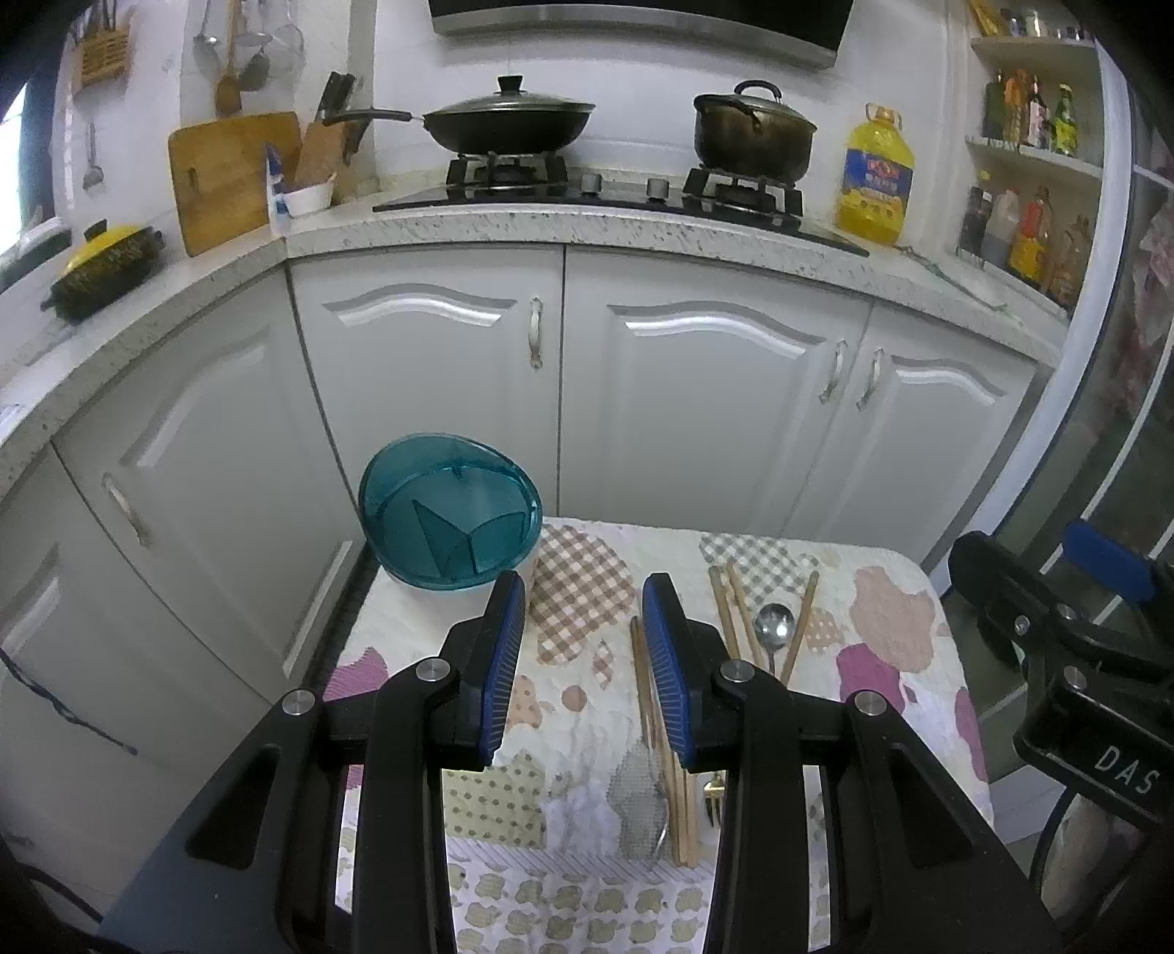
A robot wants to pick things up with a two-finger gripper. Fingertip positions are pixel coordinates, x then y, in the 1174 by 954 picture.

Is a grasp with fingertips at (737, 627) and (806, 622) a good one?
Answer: Yes

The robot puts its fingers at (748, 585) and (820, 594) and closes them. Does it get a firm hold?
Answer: No

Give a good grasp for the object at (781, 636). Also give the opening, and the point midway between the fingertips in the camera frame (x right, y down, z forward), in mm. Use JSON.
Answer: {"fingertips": [[747, 609], [799, 646]], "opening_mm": 60, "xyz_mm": [169, 130, 357]}

